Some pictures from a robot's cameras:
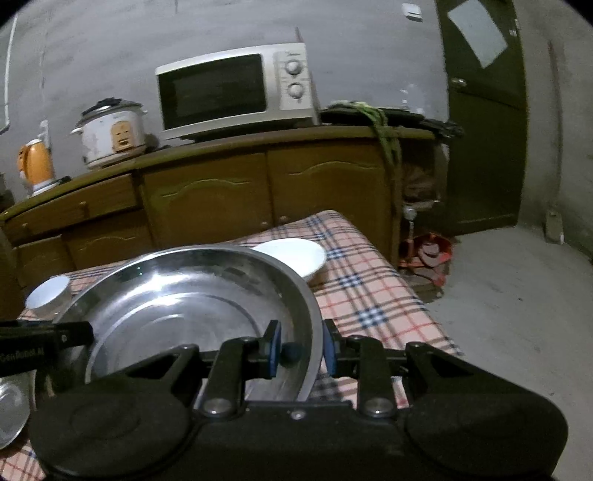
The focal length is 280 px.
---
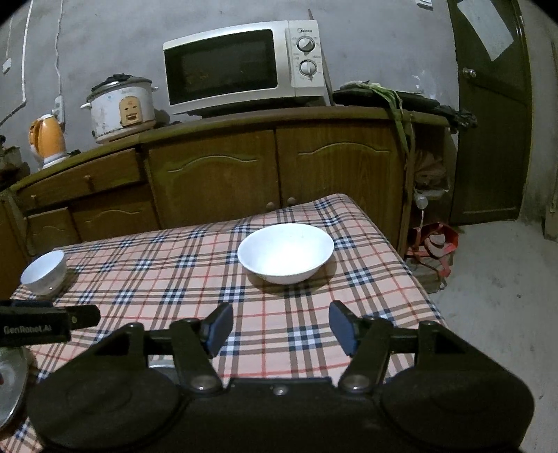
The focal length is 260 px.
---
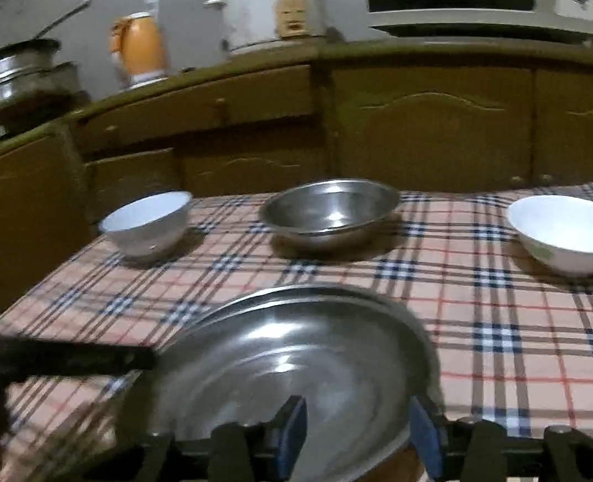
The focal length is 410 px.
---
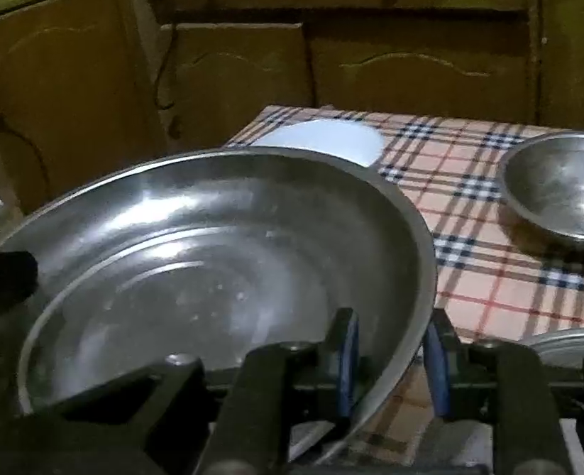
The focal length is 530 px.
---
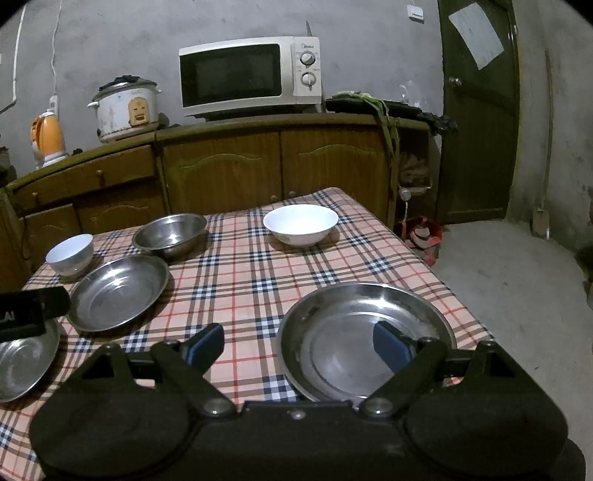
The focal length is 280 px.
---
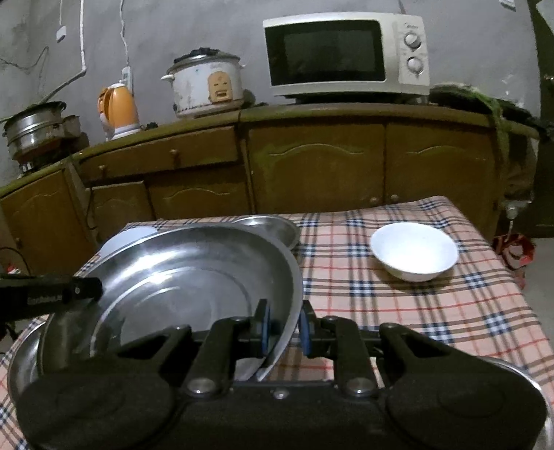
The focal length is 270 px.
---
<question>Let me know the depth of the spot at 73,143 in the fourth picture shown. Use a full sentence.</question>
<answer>Along the camera's viewing axis, the spot at 73,143 in the fourth picture shown is 1123 mm out.</answer>
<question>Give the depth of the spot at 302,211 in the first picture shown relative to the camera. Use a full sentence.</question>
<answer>The spot at 302,211 in the first picture shown appears at a camera distance of 796 mm.</answer>
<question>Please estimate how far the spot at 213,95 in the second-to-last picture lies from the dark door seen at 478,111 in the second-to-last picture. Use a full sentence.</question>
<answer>The straight-line distance between the spot at 213,95 in the second-to-last picture and the dark door seen at 478,111 in the second-to-last picture is 1573 mm.</answer>
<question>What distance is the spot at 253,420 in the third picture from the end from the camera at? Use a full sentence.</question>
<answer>The range from the camera to the spot at 253,420 in the third picture from the end is 72 mm.</answer>
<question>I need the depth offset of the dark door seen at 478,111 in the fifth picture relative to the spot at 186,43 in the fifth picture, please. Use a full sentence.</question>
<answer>Along the optical axis, the dark door seen at 478,111 in the fifth picture is offset behind the spot at 186,43 in the fifth picture by 379 mm.</answer>
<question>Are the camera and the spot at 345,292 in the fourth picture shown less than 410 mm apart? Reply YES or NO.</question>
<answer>YES</answer>
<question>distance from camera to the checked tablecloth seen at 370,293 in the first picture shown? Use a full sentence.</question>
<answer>The photo places the checked tablecloth seen at 370,293 in the first picture shown at a depth of 439 mm.</answer>
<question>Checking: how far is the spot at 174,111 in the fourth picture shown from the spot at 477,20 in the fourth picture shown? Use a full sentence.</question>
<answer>Measured point to point, the spot at 174,111 in the fourth picture shown and the spot at 477,20 in the fourth picture shown are 697 mm apart.</answer>
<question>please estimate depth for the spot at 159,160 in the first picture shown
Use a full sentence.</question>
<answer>Along the camera's viewing axis, the spot at 159,160 in the first picture shown is 669 mm out.</answer>
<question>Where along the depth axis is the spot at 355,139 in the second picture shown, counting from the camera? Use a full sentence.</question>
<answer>Looking through the camera, the spot at 355,139 in the second picture shown is about 634 mm away.</answer>
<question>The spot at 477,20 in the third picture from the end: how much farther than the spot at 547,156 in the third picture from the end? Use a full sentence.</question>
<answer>Seen from the camera, the spot at 477,20 in the third picture from the end lies further off than the spot at 547,156 in the third picture from the end by about 222 mm.</answer>
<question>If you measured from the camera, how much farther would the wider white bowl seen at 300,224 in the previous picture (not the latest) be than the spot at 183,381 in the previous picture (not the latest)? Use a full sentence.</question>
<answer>Depth-wise, the wider white bowl seen at 300,224 in the previous picture (not the latest) exceeds the spot at 183,381 in the previous picture (not the latest) by 536 mm.</answer>
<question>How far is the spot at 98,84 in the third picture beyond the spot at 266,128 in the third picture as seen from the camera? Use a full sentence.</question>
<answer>Relative to the spot at 266,128 in the third picture, the spot at 98,84 in the third picture is further back by 716 mm.</answer>
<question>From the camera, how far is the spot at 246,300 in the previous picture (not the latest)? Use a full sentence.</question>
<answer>In camera coordinates, the spot at 246,300 in the previous picture (not the latest) has a depth of 412 mm.</answer>
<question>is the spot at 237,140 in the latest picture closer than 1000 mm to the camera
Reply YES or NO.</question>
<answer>YES</answer>
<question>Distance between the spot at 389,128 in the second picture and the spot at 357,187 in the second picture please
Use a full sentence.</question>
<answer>As the crow flies, the spot at 389,128 in the second picture to the spot at 357,187 in the second picture is 194 mm.</answer>
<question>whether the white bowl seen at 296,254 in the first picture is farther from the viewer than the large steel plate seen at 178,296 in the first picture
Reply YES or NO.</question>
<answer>YES</answer>
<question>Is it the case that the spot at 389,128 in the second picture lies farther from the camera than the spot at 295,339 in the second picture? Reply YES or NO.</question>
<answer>YES</answer>
